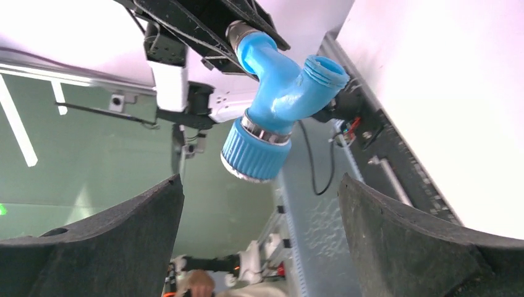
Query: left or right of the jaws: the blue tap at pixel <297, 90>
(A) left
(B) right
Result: B
